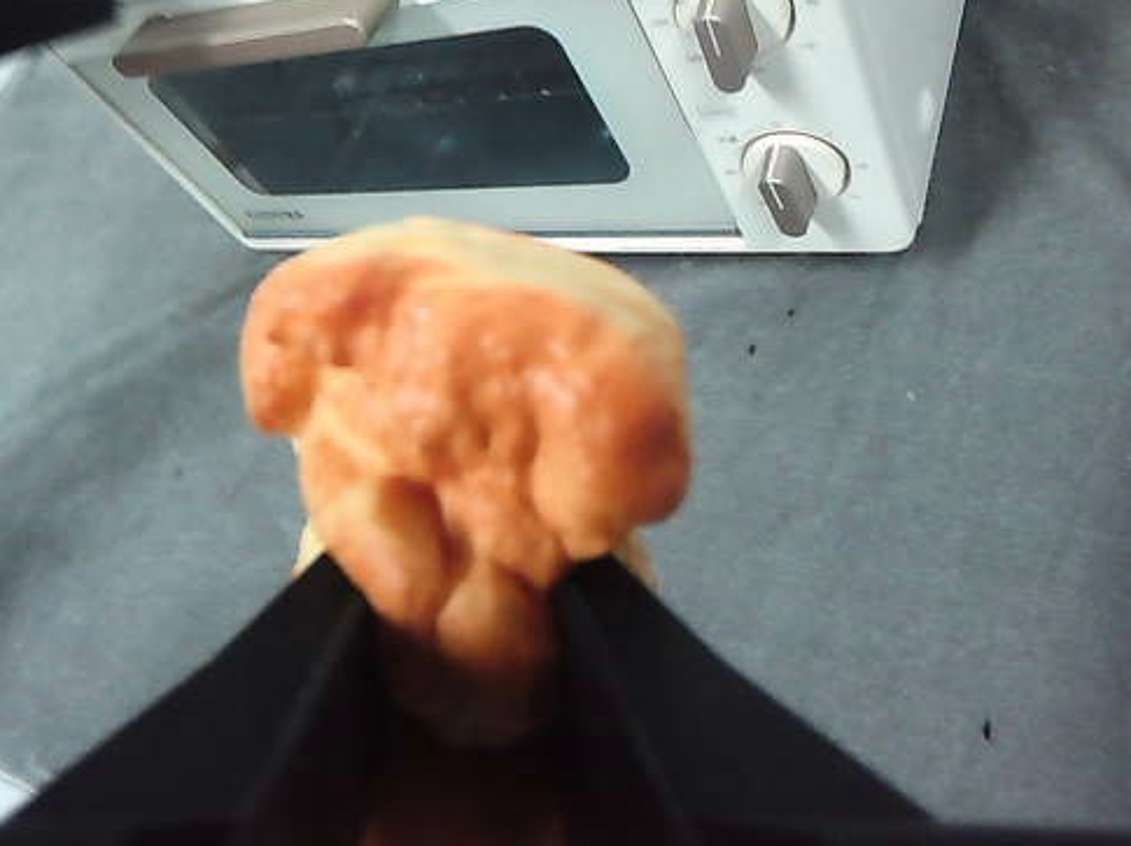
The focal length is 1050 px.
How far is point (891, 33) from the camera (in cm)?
35.1
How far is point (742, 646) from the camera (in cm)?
36.3
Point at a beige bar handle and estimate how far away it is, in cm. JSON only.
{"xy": [329, 19], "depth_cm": 36.6}
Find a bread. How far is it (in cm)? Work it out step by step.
Location: (474, 383)
Edges: (320, 539), (681, 353)
Size in pixels = √((681 - 320)² + (539 - 353)²) = 406 px
True size ≈ 3.8 cm
Depth = focal length × true size / size in pixels = 1050 × 3.8 / 406 = 9.8 cm
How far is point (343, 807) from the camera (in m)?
0.092
